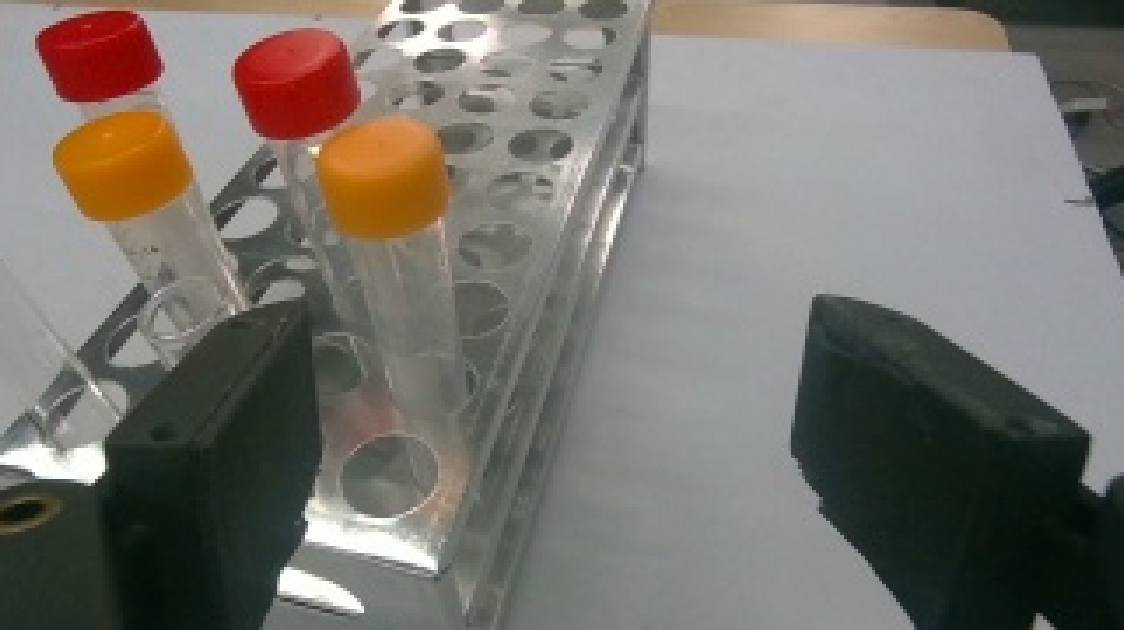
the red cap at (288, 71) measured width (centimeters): 2.0
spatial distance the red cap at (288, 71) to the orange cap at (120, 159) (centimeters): 3.2
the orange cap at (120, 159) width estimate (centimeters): 1.9
